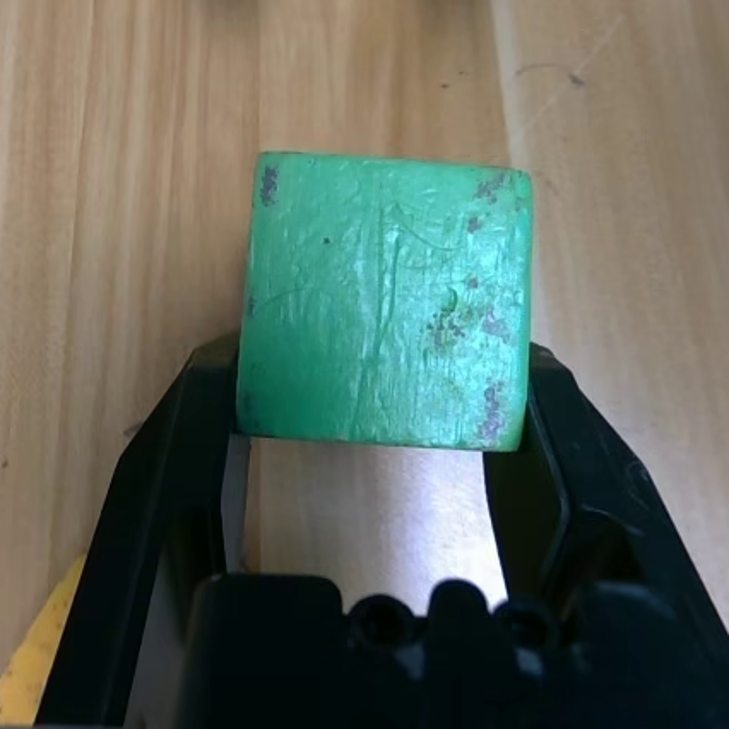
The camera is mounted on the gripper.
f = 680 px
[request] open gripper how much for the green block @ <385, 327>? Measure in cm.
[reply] 3.8 cm
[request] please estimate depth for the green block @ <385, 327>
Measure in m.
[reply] 0.090 m
